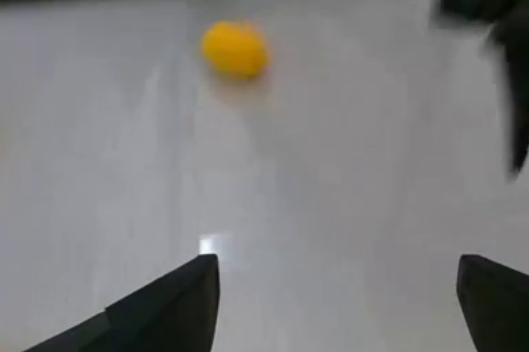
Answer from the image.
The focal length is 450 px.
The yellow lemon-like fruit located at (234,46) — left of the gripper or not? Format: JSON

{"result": true}

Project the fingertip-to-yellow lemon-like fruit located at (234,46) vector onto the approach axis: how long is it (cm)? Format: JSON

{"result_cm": 37.1}

